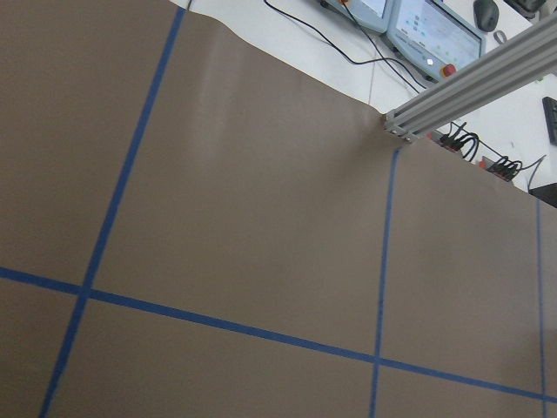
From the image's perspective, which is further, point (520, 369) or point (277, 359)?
point (520, 369)

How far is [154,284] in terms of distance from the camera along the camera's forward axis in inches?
18.32

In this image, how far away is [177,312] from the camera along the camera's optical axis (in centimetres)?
47.0

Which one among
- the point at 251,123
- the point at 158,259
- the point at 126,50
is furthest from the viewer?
the point at 251,123

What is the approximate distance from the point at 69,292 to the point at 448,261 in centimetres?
58.0

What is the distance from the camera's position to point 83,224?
445mm

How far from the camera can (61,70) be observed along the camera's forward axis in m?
0.469

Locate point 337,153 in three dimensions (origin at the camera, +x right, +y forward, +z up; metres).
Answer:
(0.091, 0.634, 0.090)

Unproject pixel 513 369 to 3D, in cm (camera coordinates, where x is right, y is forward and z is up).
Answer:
(41.4, 71.2, -28.0)

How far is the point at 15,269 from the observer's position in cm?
40.6

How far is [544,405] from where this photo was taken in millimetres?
729

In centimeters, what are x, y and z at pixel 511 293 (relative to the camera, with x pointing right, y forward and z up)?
(43.6, 75.7, -15.5)

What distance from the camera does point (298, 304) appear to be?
0.546 m

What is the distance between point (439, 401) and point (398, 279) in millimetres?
195

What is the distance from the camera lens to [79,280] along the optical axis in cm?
43.1

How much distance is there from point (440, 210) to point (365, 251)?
0.195 metres

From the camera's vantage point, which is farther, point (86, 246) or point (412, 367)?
point (412, 367)

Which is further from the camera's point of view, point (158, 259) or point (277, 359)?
point (277, 359)

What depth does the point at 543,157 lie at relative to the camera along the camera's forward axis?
1100 millimetres

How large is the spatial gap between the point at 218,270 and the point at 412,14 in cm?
78.2

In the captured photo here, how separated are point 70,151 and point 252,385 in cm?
34.6

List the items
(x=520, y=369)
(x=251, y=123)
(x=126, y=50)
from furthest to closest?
(x=520, y=369) → (x=251, y=123) → (x=126, y=50)

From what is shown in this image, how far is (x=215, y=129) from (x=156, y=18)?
166 mm
